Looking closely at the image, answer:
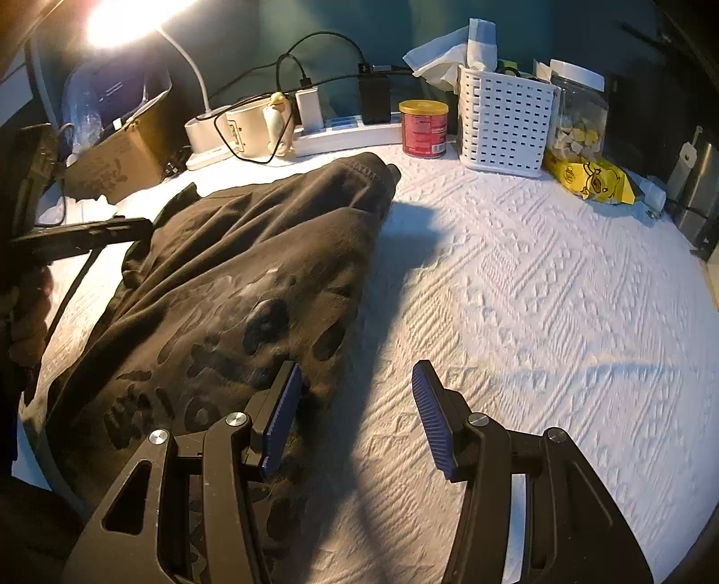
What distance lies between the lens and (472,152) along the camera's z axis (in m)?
0.250

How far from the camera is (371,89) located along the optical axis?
0.269 metres

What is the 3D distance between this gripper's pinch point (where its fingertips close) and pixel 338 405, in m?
0.025

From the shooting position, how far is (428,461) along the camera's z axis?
11.1 cm

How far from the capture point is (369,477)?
0.110 m

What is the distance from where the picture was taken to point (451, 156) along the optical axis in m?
0.287

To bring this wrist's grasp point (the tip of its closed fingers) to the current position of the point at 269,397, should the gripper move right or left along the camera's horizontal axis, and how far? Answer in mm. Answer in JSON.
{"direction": "left", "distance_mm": 31}

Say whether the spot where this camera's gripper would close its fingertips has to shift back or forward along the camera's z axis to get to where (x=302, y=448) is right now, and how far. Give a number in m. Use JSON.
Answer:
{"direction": "back", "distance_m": 0.020}

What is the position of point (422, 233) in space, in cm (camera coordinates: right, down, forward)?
(5.0, -4.6, 20.6)

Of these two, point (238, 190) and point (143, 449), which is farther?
point (238, 190)

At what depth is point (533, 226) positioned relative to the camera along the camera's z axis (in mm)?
198

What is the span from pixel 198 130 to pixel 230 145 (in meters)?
0.088

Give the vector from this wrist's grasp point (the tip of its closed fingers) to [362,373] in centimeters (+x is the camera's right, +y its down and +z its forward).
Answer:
(0.1, 0.7, 1.5)

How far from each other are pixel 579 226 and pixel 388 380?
8.86 inches

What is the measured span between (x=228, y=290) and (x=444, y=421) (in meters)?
0.132

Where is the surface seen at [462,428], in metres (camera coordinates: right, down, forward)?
(0.031, 0.041, 0.072)

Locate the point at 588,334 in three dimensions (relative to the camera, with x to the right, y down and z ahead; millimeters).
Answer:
(150, 27, 133)

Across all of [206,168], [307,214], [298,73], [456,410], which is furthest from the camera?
[206,168]

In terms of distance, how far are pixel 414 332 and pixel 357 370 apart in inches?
1.54

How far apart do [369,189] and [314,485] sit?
18.1 cm

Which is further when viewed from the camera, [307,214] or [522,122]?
[522,122]

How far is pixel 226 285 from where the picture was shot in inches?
6.04

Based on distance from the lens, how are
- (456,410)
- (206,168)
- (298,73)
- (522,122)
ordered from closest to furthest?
(456,410) < (522,122) < (298,73) < (206,168)

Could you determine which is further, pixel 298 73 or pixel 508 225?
pixel 298 73

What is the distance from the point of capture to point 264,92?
1.115ft

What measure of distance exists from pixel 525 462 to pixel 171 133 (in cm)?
60.4

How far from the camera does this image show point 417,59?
229mm
